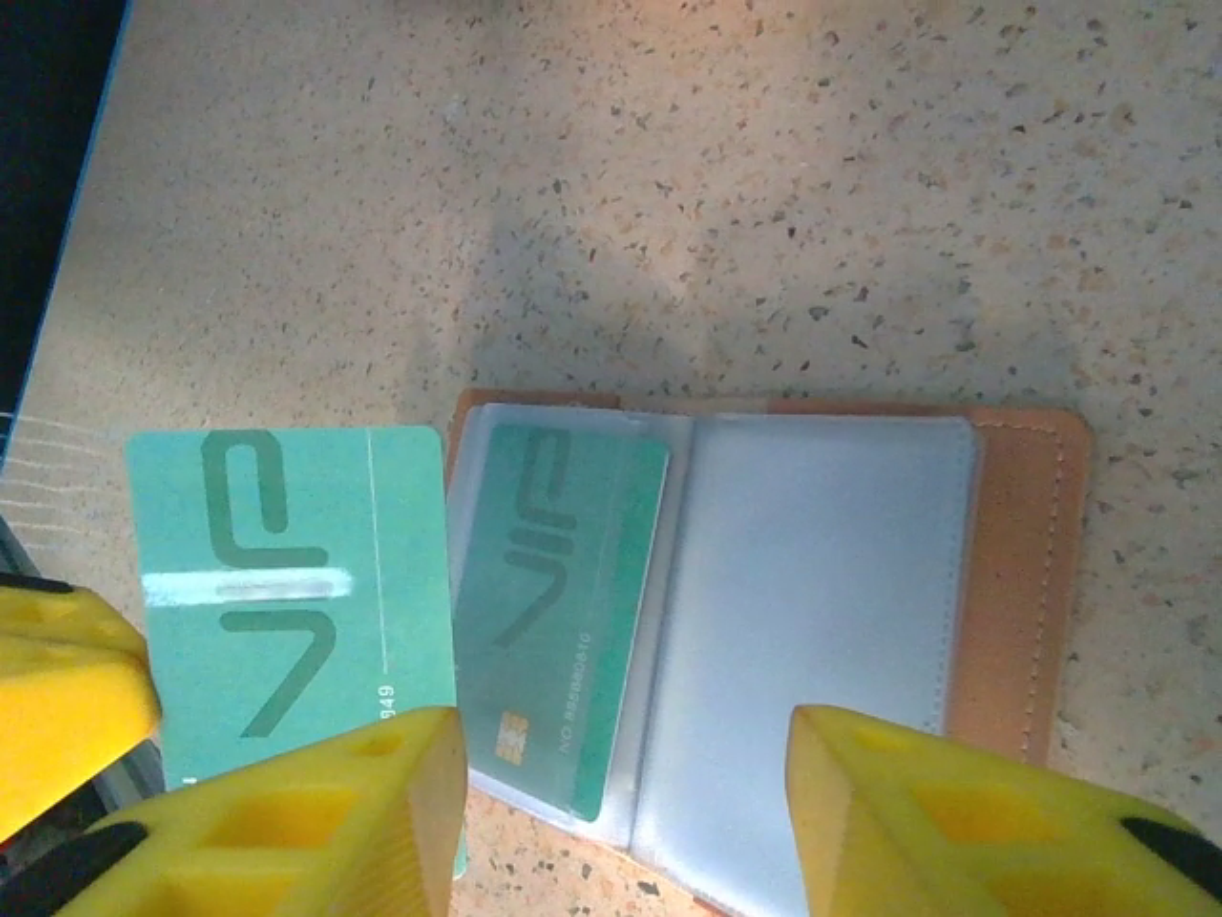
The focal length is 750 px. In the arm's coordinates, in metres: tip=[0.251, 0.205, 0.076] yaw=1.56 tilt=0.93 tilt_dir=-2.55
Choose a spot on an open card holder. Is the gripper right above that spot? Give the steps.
Open card holder: pixel (1030, 574)
Where the gripper would land: (836, 713)
Offset right in the picture ≈ 0.039 m
Offset up in the picture ≈ 0.022 m
Picture right, in the arm's axes = (cos(yaw), sin(yaw)) = (cos(1.56), sin(1.56)) = (0.011, 1.000)
Picture up, in the arm's axes = (-sin(yaw), cos(yaw)) = (-1.000, 0.011)
Move = offset right × picture right + offset up × picture up = 0.039 × (0.011, 1.000) + 0.022 × (-1.000, 0.011) = (-0.022, 0.039) m
Target = tip + move = (0.251, 0.205) + (-0.022, 0.039) = (0.229, 0.244) m
Length of the move = √((-0.022)² + 0.039²) = 0.045 m
Lined up (within 0.02 m)? 0.045 ≥ 0.02, so no
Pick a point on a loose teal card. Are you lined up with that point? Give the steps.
Loose teal card: pixel (289, 516)
Where the gripper would land: (836, 713)
Offset right in the picture ≈ -0.068 m
Offset up in the picture ≈ 0.035 m
Picture right, in the arm's axes = (cos(yaw), sin(yaw)) = (cos(1.56), sin(1.56)) = (0.011, 1.000)
Picture up, in the arm's axes = (-sin(yaw), cos(yaw)) = (-1.000, 0.011)
Move = offset right × picture right + offset up × picture up = -0.068 × (0.011, 1.000) + 0.035 × (-1.000, 0.011) = (-0.036, -0.068) m
Target = tip + move = (0.251, 0.205) + (-0.036, -0.068) = (0.215, 0.137) m
Length of the move = √((-0.036)² + (-0.068)²) = 0.077 m
Lined up (within 0.02 m)? 0.077 ≥ 0.02, so no
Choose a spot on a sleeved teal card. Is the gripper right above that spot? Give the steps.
Sleeved teal card: pixel (564, 593)
Where the gripper would land: (836, 713)
Offset right in the picture ≈ -0.058 m
Offset up in the picture ≈ 0.025 m
Picture right, in the arm's axes = (cos(yaw), sin(yaw)) = (cos(1.56), sin(1.56)) = (0.011, 1.000)
Picture up, in the arm's axes = (-sin(yaw), cos(yaw)) = (-1.000, 0.011)
Move = offset right × picture right + offset up × picture up = -0.058 × (0.011, 1.000) + 0.025 × (-1.000, 0.011) = (-0.026, -0.058) m
Target = tip + move = (0.251, 0.205) + (-0.026, -0.058) = (0.225, 0.147) m
Length of the move = √((-0.026)² + (-0.058)²) = 0.064 m
Lined up (within 0.02 m)? 0.064 ≥ 0.02, so no
